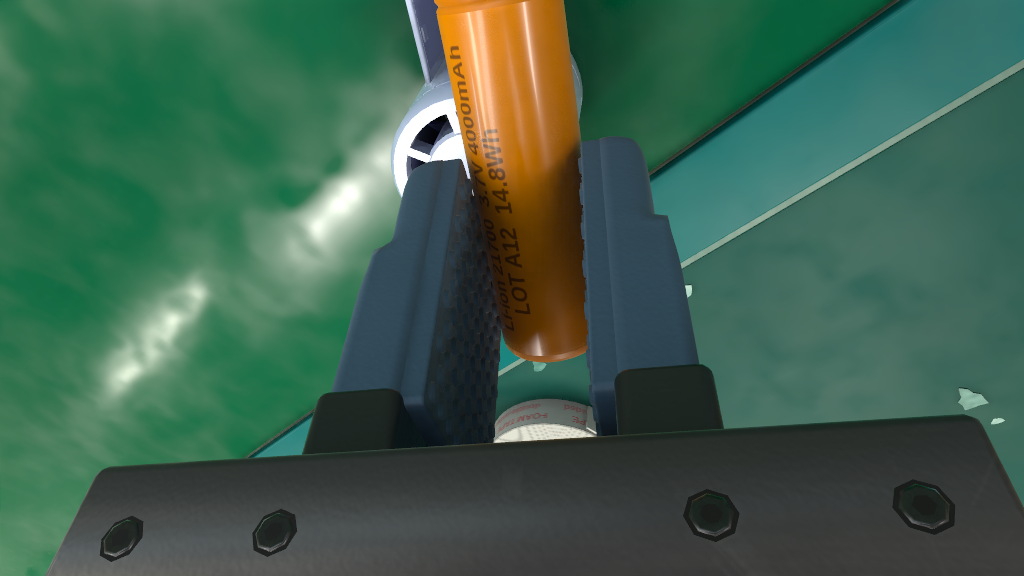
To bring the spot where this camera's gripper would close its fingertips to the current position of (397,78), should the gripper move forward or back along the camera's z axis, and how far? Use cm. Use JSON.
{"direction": "forward", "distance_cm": 11.0}

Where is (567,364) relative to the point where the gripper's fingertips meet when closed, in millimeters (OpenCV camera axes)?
(22, 50, 192)

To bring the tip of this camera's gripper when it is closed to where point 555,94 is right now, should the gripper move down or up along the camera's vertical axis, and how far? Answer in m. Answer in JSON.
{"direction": "up", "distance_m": 0.020}

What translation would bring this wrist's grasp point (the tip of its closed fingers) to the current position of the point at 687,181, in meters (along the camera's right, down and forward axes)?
(0.060, -0.027, 0.115)

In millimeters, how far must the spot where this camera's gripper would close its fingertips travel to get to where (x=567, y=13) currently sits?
118

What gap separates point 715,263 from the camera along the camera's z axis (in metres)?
0.271

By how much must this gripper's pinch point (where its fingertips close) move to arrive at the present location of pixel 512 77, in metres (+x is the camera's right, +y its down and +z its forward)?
(-0.005, -0.022, -0.025)

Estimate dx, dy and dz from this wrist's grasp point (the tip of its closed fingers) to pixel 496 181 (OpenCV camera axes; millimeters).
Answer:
(-8, -6, -15)

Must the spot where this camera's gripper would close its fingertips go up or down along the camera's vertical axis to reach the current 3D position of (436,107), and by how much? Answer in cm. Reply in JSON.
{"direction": "up", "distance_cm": 3.7}

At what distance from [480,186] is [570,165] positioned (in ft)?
0.054

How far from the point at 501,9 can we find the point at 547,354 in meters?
0.063

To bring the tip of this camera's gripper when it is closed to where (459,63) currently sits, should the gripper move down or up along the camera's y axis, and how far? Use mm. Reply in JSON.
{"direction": "up", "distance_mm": 25}

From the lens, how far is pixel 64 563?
2.74 inches

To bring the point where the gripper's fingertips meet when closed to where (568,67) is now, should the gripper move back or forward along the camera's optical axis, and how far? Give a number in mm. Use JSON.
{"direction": "back", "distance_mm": 19}

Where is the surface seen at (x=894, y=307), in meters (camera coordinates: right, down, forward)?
(0.158, 0.008, 0.272)

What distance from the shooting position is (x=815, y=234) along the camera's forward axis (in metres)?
0.255

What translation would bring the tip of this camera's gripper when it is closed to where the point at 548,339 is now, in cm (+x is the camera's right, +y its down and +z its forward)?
(0.2, 2.2, -0.3)

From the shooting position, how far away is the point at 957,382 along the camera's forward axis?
0.962ft

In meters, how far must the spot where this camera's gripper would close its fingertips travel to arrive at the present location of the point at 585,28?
0.118

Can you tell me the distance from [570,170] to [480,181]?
1.6cm
